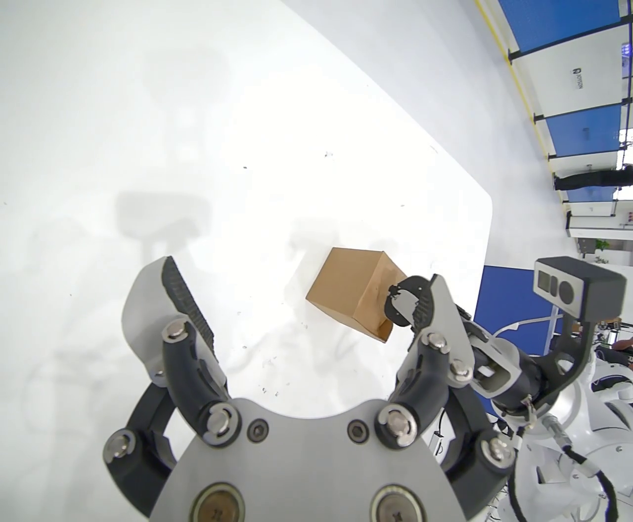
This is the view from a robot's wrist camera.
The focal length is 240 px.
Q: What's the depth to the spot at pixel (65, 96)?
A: about 14.5 cm
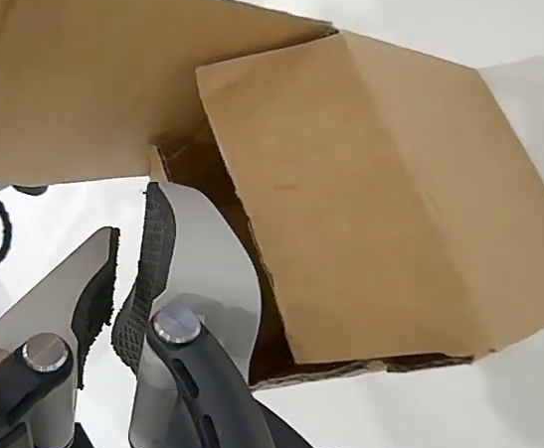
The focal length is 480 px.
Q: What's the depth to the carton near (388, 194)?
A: about 11.5 cm
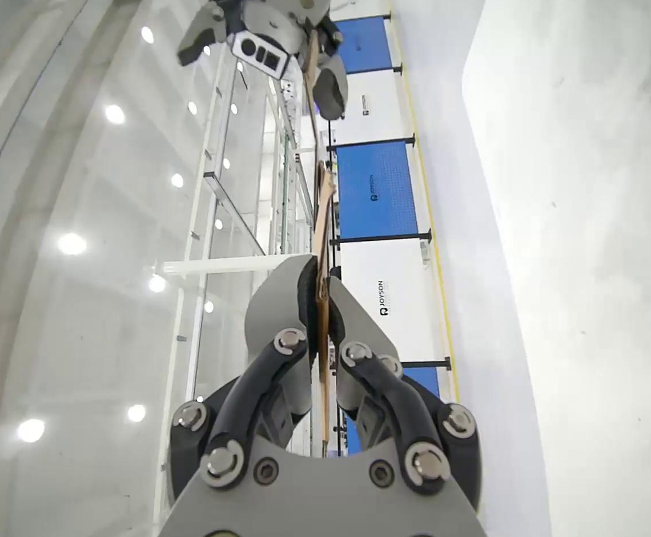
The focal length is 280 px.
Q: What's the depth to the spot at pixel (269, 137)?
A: about 698.7 cm
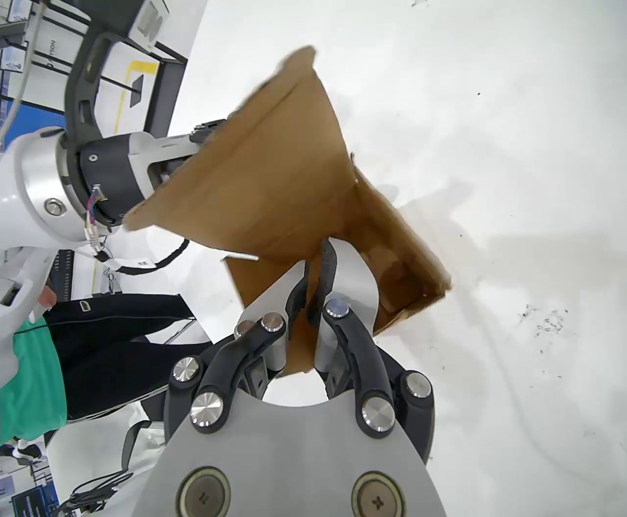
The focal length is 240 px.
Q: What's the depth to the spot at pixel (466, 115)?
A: about 17.0 cm
